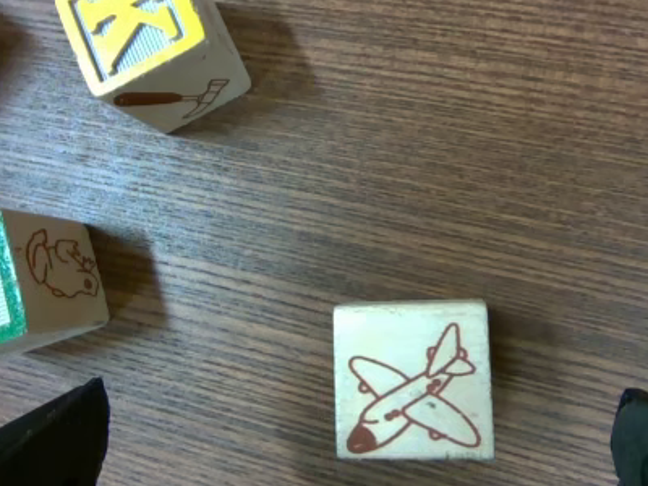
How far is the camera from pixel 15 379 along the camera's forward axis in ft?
0.499

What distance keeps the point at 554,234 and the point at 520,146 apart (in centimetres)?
2.3

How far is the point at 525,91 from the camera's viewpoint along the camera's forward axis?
0.129m

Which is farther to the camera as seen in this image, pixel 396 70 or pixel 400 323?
pixel 396 70

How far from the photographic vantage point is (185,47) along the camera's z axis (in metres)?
0.115

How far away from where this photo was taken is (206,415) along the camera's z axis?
140mm

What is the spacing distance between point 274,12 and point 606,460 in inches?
5.59

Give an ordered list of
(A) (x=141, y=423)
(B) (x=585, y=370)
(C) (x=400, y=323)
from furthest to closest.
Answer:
(A) (x=141, y=423) → (B) (x=585, y=370) → (C) (x=400, y=323)

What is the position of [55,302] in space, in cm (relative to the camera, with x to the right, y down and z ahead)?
(-6.3, 1.4, 12.9)

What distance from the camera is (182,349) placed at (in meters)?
0.143

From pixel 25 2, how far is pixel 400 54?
0.115 meters

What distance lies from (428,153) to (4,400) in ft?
0.440

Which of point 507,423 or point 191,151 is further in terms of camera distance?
point 191,151

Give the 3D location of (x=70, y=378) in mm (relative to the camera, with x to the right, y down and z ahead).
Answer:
(-68, 37, 149)

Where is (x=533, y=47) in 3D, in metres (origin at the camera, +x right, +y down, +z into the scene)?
(0.054, -0.050, 0.129)

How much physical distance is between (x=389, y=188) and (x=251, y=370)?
0.059 meters

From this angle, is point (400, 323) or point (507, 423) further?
point (507, 423)

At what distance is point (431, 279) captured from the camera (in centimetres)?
13.0

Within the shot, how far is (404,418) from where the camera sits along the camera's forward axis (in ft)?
0.328

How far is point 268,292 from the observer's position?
0.139 meters

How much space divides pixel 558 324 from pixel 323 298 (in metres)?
0.058

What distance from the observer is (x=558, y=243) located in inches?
4.91

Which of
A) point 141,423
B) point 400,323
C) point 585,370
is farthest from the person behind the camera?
point 141,423
